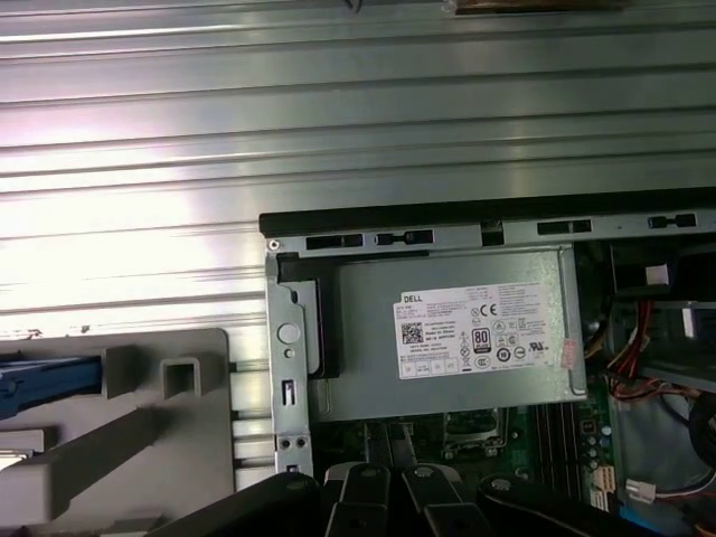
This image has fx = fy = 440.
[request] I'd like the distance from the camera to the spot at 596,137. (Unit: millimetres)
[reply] 393
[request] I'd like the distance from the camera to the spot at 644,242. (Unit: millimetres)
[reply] 223
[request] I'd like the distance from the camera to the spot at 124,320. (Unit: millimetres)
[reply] 373
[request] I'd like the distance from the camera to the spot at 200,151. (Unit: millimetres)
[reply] 383
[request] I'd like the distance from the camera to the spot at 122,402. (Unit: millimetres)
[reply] 360
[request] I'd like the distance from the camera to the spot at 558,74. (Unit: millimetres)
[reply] 396
